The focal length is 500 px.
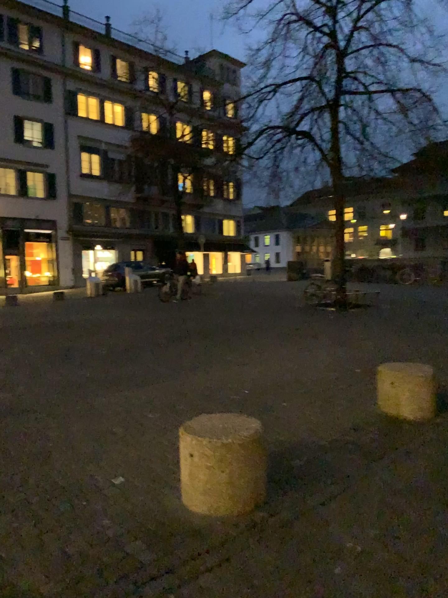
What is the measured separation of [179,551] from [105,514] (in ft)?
1.81

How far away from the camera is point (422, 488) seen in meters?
2.93

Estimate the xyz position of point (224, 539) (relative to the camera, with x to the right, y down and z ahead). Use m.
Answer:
(0.00, 1.19, 2.38)

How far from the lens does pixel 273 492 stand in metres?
2.87

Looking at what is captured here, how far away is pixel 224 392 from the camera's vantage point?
4887mm

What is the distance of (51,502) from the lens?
2.77 metres

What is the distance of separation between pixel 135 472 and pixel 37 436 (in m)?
1.08

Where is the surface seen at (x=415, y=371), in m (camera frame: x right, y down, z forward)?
(1.69, 0.69, 4.35)

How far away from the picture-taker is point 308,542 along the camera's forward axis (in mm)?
2354

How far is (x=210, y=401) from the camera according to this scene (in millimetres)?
4613

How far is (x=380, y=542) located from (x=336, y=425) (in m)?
1.68

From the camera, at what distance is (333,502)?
2.75 m

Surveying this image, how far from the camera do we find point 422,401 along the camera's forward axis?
14.1ft

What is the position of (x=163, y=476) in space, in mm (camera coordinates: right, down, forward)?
(-371, 1142, 3076)

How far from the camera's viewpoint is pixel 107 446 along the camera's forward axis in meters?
3.60
